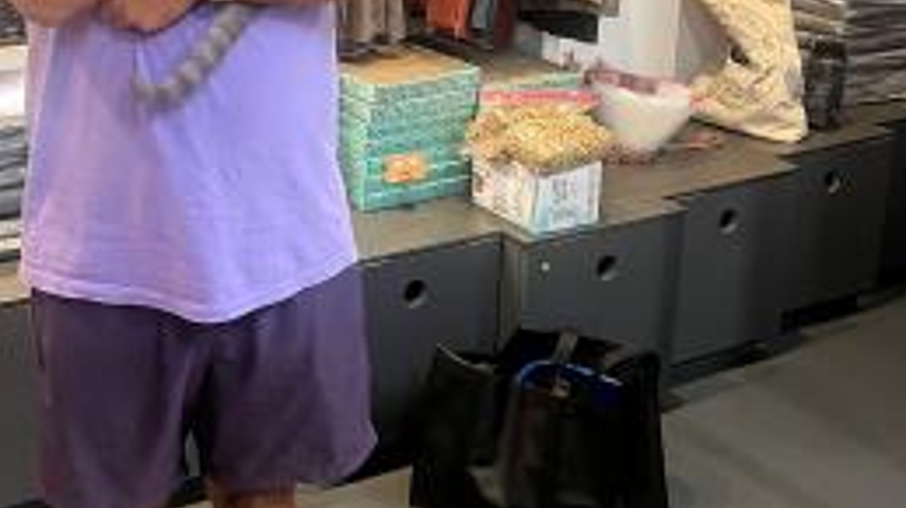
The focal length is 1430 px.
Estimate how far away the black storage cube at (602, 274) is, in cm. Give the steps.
Edge pixels: (502, 283), (677, 283)
True span ≈ 34.7 cm
Span in pixels = 677 − 502 = 175 px
Distance = focal length × true span / span in pixels = 1430 × 34.7 / 175 = 283.5 cm
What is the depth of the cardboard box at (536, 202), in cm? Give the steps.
Edge pixels: (470, 196), (601, 198)
True span ≈ 25.5 cm
Span in pixels = √((601 − 470)² + (198 − 196)²) = 131 px
Distance = focal length × true span / span in pixels = 1430 × 25.5 / 131 = 278.4 cm
